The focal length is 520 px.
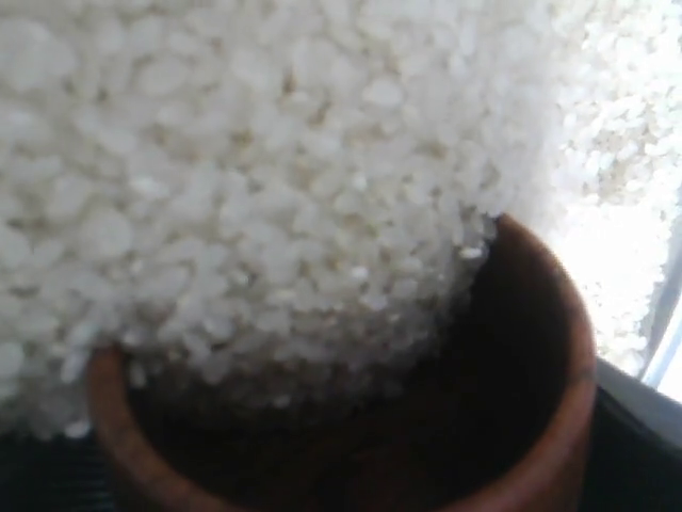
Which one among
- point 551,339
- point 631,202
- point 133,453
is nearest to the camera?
point 133,453

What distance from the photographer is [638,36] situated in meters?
0.11

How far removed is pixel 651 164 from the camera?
0.13 m

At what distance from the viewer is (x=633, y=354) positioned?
0.524ft

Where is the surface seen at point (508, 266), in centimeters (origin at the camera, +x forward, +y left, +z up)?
(9.4, -3.0, -0.5)

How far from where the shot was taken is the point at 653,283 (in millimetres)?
150

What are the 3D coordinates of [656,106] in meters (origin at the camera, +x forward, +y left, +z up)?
(0.123, -0.074, 0.030)

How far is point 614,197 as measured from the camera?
0.13 meters

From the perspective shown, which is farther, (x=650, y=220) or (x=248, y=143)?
(x=650, y=220)

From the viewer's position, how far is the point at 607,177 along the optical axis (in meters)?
0.13

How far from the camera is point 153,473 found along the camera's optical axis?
0.197 feet

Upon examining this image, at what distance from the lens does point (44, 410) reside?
0.238 feet

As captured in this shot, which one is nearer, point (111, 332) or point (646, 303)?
point (111, 332)

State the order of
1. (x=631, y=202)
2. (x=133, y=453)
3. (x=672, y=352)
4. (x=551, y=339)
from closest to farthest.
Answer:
(x=133, y=453) → (x=551, y=339) → (x=631, y=202) → (x=672, y=352)

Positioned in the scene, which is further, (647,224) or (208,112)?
(647,224)

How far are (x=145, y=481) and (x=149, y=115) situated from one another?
44mm

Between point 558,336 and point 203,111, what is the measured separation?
0.06 metres

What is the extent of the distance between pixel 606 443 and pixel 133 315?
0.228 ft

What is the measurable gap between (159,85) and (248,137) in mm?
13

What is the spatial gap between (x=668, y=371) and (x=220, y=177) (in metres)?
0.16

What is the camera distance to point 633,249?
0.14 m

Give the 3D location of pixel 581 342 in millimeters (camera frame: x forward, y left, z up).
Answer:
(76, -35, -15)

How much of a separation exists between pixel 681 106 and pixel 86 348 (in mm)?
135
